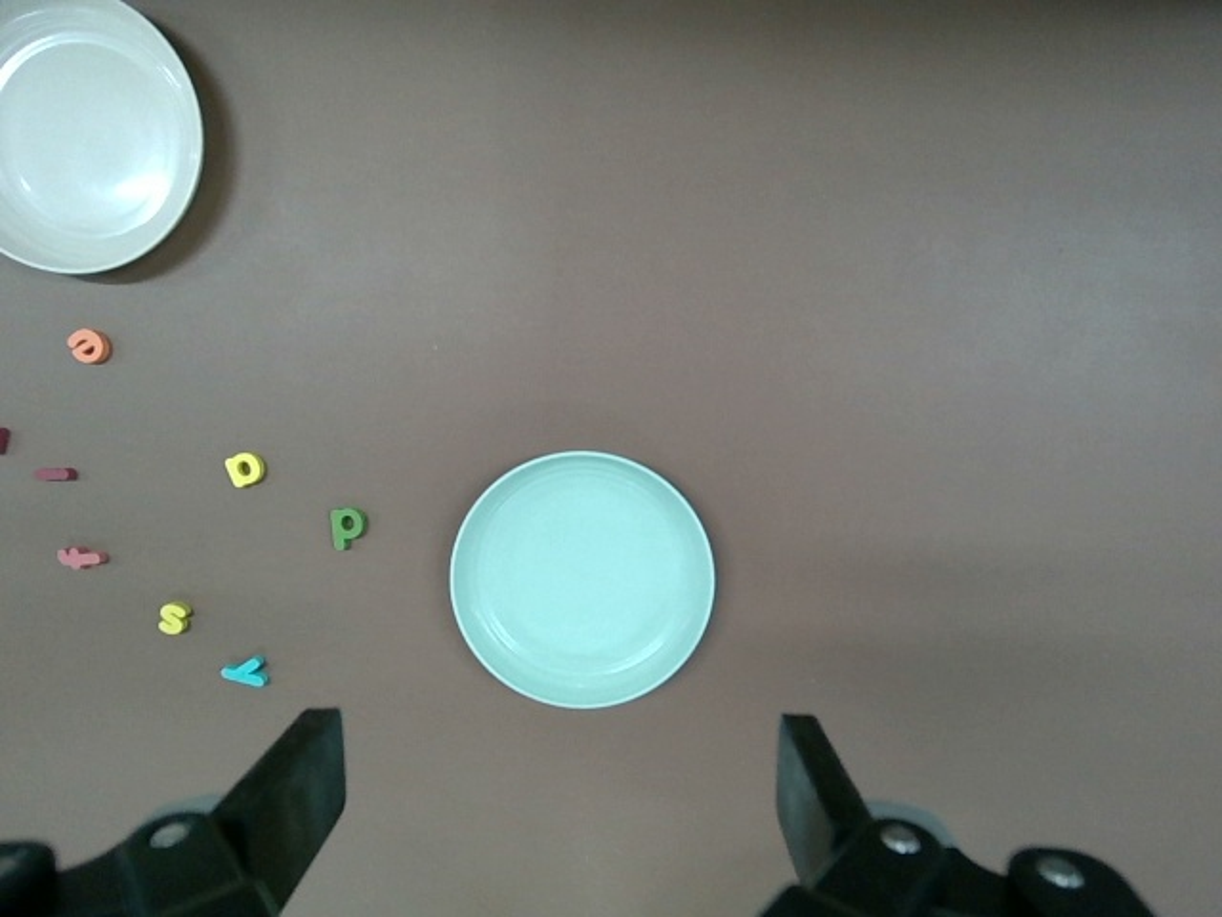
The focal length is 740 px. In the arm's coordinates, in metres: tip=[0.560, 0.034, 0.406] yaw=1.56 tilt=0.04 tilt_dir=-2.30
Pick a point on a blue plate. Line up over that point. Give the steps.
Blue plate: at (583, 577)
Where the gripper would land: (613, 493)
Offset right in the image ≈ -0.024 m
Offset up in the image ≈ -0.066 m
Image right, in the arm's axes = (cos(yaw), sin(yaw)) = (cos(1.56), sin(1.56)) = (0.011, 1.000)
Image up, in the arm's axes = (-sin(yaw), cos(yaw)) = (-1.000, 0.011)
Move = offset right × image right + offset up × image up = -0.024 × (0.011, 1.000) + (-0.066) × (-1.000, 0.011) = (0.066, -0.025) m
Goal = tip + move = (0.560, 0.034) + (0.066, -0.025) = (0.626, 0.009) m
Length of the move = √(0.066² + (-0.025)²) = 0.071 m
Lined up before moving (within 0.02 m)? 0.071 ≥ 0.02, so no
